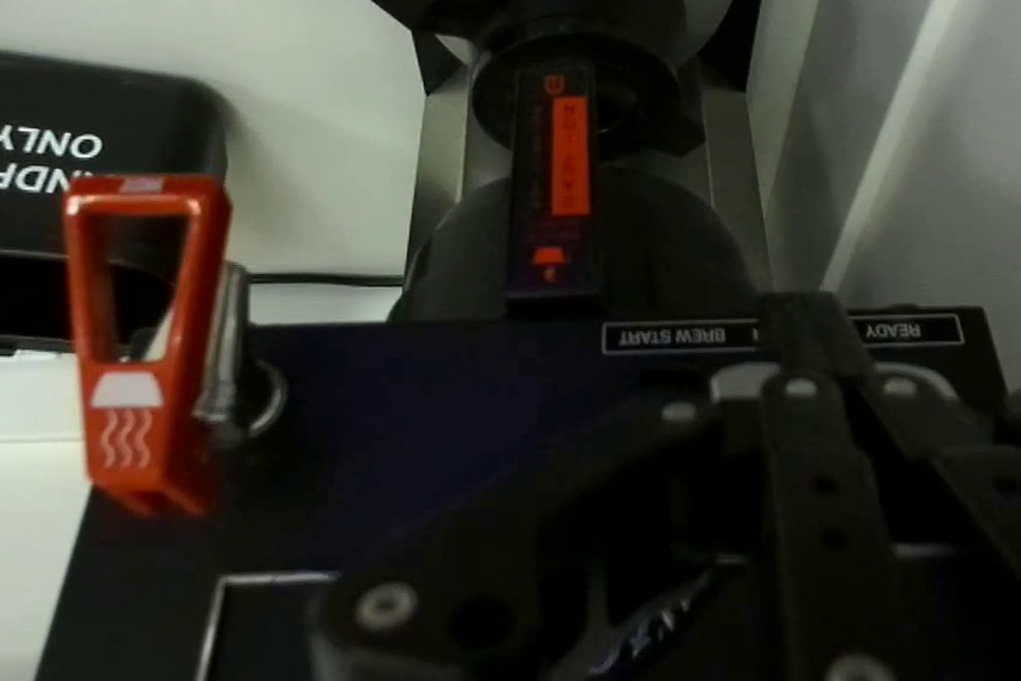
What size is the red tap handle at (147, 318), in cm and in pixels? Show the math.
Real size ≈ 6.5 cm
Endpoints: (147, 176), (147, 514)
Apparent size = 514 − 176 = 338 px
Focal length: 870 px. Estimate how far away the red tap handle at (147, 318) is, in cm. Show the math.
Distance = focal length × real size / apparent size = 870 × 6.5 / 338 = 16.7 cm
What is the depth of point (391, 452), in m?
0.20
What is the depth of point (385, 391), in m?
0.21
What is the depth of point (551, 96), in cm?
25.3
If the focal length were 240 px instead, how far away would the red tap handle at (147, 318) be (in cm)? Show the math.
Distance = focal length × real size / apparent size = 240 × 6.5 / 338 = 4.6 cm
